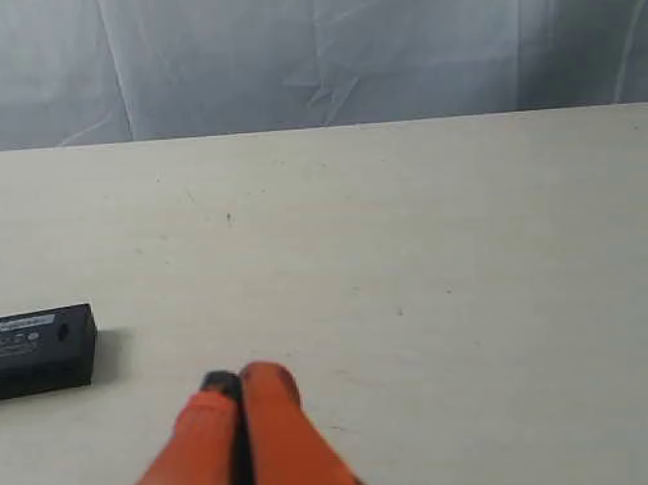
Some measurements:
What forward advance puts the fingertips level with the black box at pixel 19,353? (in cm)
Answer:
24.0 cm
how much do we shift the wrist sideways to center the fingers on the black box at pixel 19,353
(in cm)
Answer:
13.0 cm left
